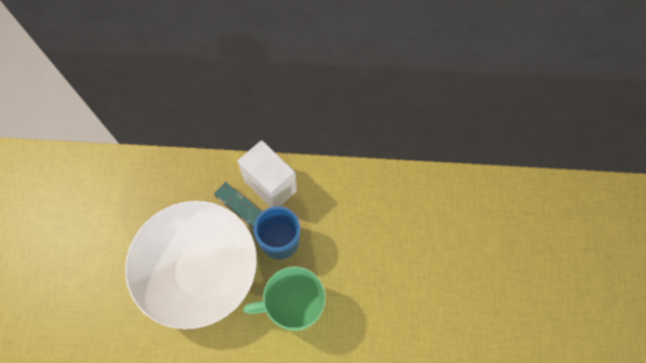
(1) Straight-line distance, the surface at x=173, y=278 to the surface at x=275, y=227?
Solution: about 183mm
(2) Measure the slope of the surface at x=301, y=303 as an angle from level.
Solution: about 0°
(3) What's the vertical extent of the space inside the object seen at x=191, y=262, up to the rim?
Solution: about 59mm
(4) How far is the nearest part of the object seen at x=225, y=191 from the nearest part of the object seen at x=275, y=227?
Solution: about 6mm
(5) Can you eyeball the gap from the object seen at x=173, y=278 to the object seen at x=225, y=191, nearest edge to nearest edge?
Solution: about 26mm
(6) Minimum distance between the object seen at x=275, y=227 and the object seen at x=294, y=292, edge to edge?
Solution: about 29mm
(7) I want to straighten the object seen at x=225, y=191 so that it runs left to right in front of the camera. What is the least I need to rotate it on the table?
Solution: about 40°
